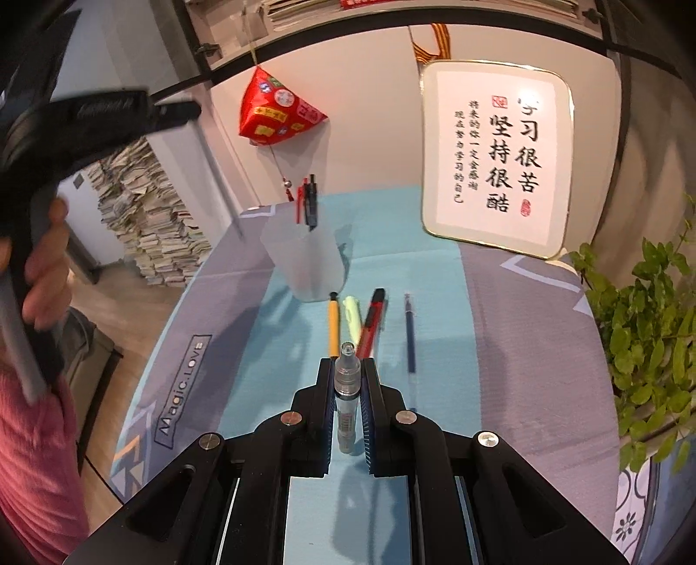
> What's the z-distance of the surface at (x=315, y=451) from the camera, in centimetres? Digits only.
6.6
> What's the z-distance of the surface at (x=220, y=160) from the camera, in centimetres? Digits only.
61.9
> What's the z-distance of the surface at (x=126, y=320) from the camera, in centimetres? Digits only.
136.4
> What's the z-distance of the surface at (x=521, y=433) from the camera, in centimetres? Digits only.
16.7
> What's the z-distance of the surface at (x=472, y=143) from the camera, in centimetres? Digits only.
25.8
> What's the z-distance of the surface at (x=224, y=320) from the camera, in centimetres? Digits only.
33.7
